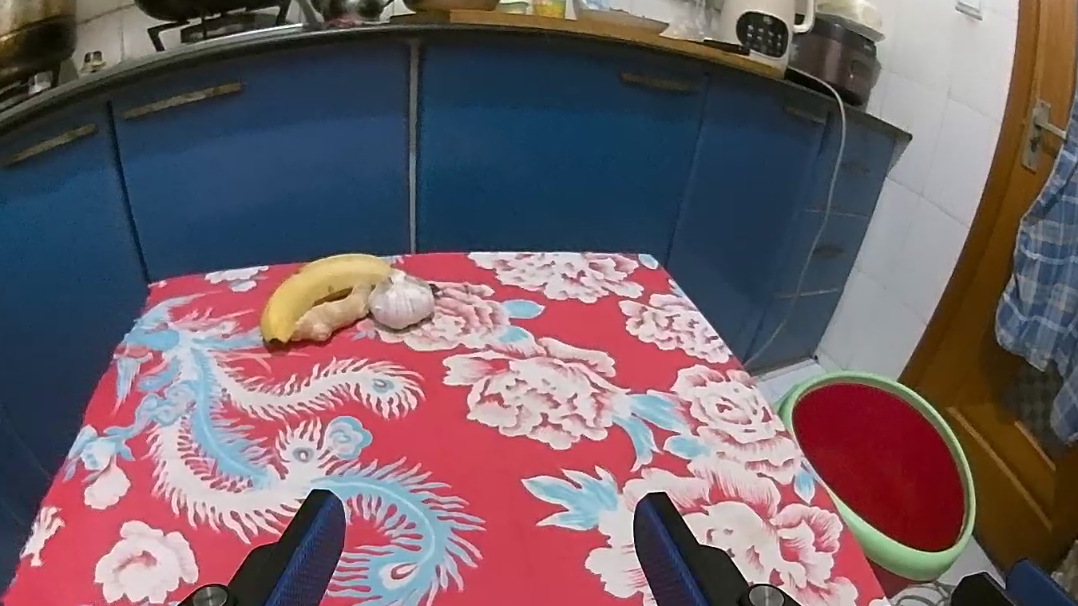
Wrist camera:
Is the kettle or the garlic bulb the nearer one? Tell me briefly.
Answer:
The garlic bulb.
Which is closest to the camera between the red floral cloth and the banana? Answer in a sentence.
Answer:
That would be the red floral cloth.
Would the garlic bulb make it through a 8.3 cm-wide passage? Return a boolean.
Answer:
True
